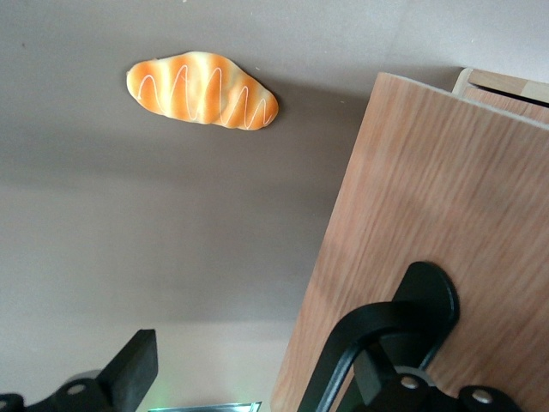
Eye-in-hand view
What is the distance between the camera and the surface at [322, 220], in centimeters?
It's roughly 42.6 centimeters from the lens.
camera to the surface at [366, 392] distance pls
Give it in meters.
Approximately 0.122 meters.
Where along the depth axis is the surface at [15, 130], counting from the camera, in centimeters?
29.9 centimeters.
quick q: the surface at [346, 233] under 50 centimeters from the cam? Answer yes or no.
Yes.
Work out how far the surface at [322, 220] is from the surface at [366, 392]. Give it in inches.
Somewhere around 12.2 inches.
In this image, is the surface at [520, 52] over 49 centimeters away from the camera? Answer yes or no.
No.
